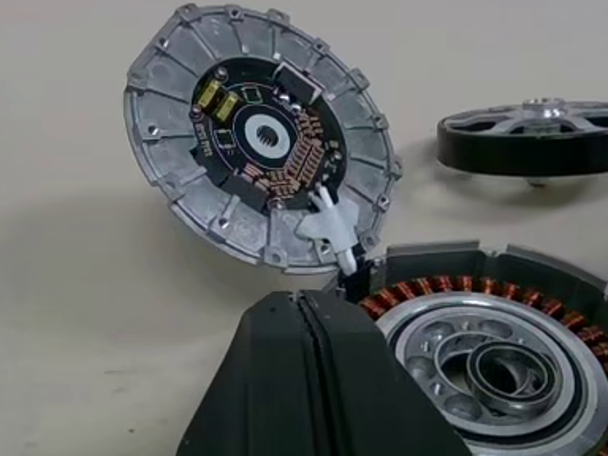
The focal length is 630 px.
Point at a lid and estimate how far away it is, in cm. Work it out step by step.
Position in the image: (255, 130)
Edge pixels: (148, 46), (378, 233)
Size in the image = sqrt((378 - 148)^2 + (233 - 46)^2) = 296 px
Actual size: about 8.3 cm
Distance = focal length * actual size / size in the image = 630 * 8.3 / 296 = 17.7 cm
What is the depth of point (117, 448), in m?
0.155
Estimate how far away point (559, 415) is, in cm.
13.9
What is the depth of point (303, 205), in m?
0.180
